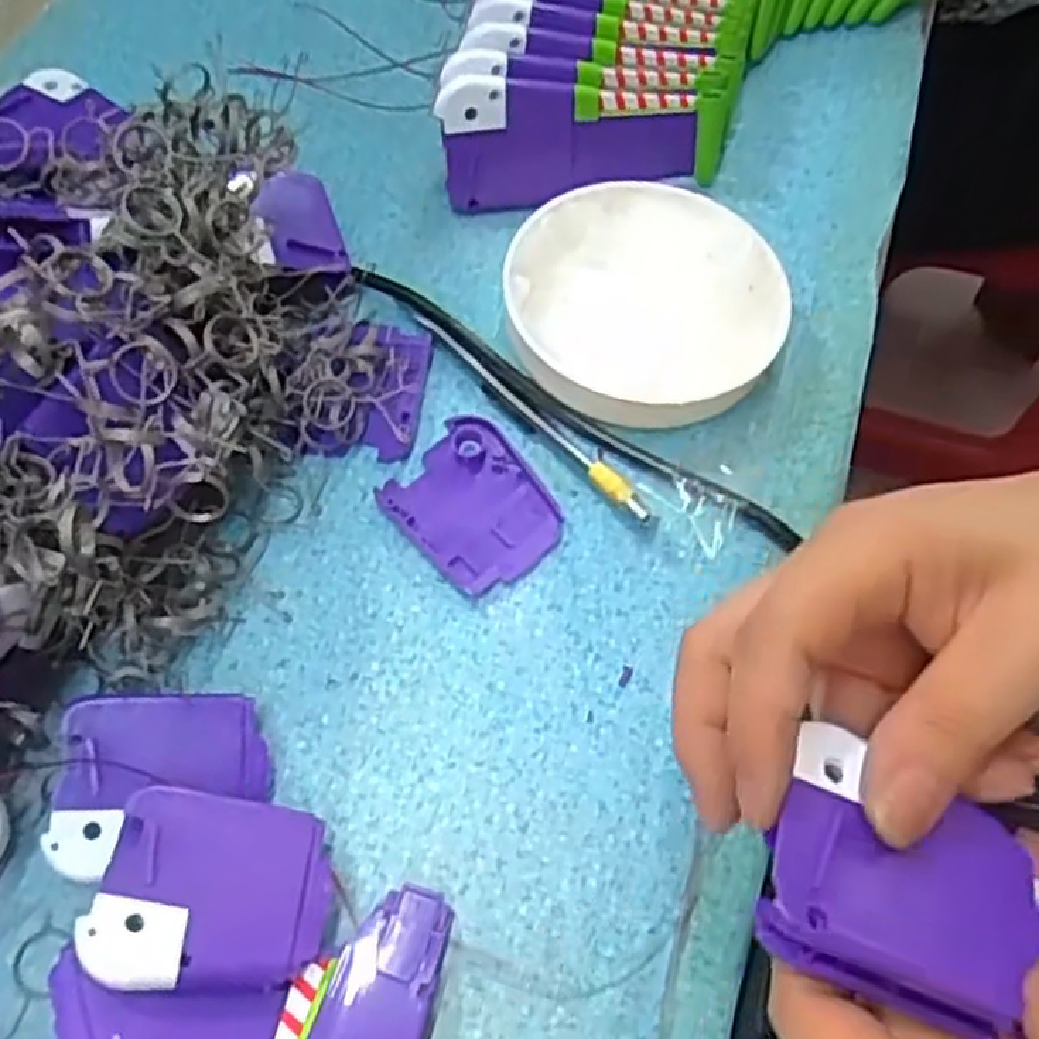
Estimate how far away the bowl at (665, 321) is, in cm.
37.9
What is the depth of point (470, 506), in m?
0.347
